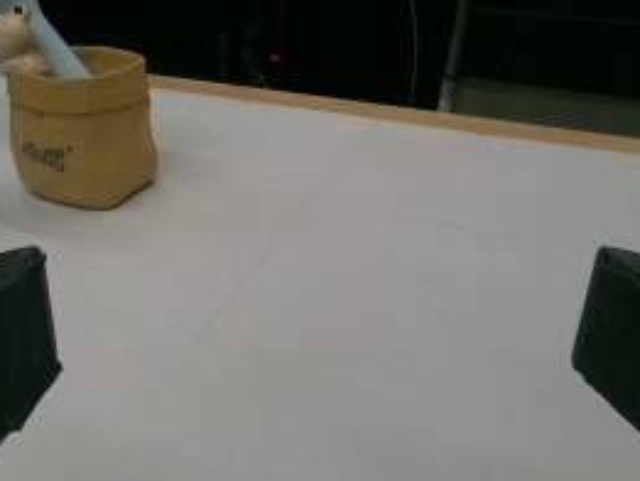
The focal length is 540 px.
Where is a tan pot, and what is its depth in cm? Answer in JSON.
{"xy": [79, 119], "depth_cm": 28.0}
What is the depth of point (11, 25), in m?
0.27
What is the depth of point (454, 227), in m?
0.29
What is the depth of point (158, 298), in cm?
24.2
